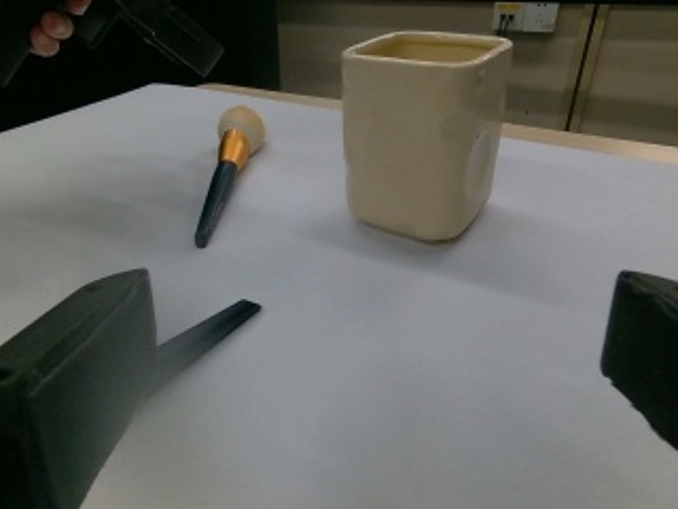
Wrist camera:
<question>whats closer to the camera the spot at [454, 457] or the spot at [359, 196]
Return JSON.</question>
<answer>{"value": "spot at [454, 457]"}</answer>
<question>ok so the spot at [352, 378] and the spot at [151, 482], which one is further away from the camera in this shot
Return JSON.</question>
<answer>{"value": "spot at [352, 378]"}</answer>
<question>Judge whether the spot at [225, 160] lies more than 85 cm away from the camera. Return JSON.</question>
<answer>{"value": false}</answer>
